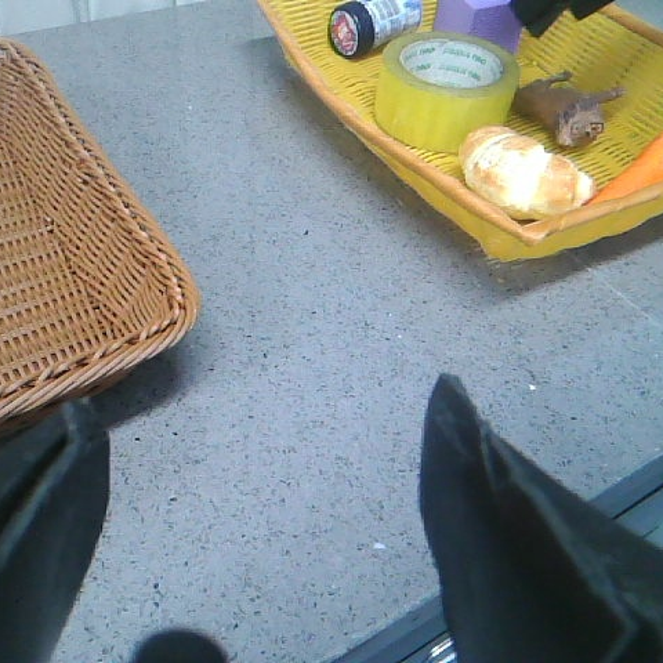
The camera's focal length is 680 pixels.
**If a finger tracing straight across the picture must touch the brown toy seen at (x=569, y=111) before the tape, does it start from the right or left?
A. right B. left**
A.

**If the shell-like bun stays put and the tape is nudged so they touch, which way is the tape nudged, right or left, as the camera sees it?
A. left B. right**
B.

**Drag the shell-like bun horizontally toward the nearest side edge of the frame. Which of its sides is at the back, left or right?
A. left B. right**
A.

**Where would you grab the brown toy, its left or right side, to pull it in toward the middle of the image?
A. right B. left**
B.

